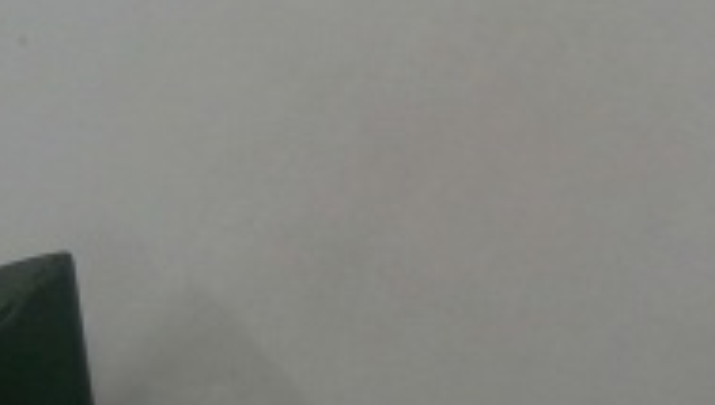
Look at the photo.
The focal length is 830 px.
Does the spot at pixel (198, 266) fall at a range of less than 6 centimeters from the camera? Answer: no
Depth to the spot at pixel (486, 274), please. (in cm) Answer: About 10.5 centimeters.
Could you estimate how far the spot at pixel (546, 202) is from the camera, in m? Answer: Its depth is about 0.109 meters.
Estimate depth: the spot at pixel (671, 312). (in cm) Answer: Its depth is about 10.1 centimeters.
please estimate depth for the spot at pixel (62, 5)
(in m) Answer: Close to 0.129 meters.
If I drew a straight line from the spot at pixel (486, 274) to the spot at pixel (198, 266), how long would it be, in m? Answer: About 0.038 meters, straight-line.
